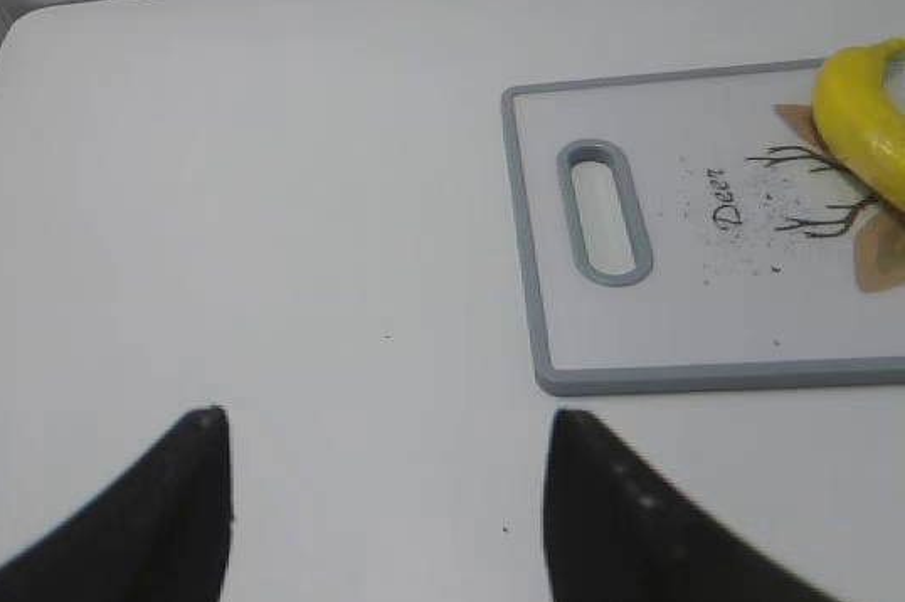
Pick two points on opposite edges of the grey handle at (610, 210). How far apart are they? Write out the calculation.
Real span ≈ 4.0 cm
Edge pixels: (567, 219), (640, 205)
Span in pixels = √((640 − 567)² + (219 − 205)²) = 74 px
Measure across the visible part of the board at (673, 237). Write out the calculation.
Real span ≈ 18.8 cm
Edge pixels: (520, 251), (893, 217)
Span in pixels = √((893 − 520)² + (251 − 217)²) = 375 px
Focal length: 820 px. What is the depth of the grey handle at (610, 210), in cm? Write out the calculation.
Depth = focal length × real span ÷ span in pixels = 820 × 4.0 ÷ 74 = 44.3 cm
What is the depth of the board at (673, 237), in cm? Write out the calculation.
Depth = focal length × real span ÷ span in pixels = 820 × 18.8 ÷ 375 = 41.1 cm
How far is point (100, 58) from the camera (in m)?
0.643
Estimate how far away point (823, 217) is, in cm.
43.4
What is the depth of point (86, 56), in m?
0.647
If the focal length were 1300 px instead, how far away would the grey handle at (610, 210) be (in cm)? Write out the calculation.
Depth = focal length × real span ÷ span in pixels = 1300 × 4.0 ÷ 74 = 70.3 cm
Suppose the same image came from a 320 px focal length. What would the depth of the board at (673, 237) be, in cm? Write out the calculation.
Depth = focal length × real span ÷ span in pixels = 320 × 18.8 ÷ 375 = 16.0 cm
